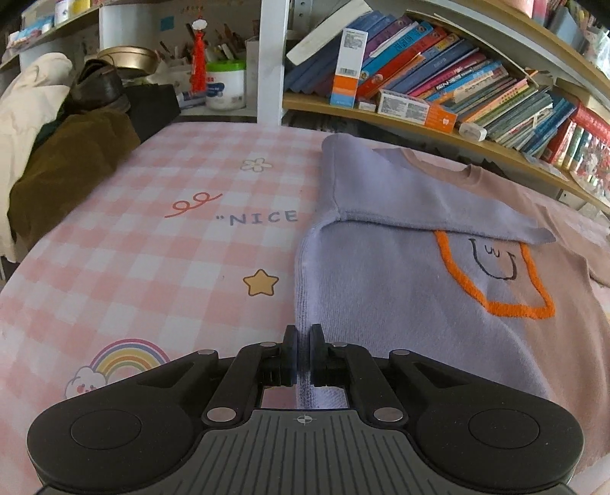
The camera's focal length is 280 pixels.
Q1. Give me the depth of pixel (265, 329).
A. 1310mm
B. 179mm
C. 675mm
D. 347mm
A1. B.

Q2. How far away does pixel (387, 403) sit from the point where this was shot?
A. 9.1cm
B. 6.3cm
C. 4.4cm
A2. B.

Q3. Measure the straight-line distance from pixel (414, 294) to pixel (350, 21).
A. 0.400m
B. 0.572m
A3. A.

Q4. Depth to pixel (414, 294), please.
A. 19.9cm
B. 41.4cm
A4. A.

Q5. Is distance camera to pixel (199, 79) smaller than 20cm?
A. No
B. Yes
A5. A.

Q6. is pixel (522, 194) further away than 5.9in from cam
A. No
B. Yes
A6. B.

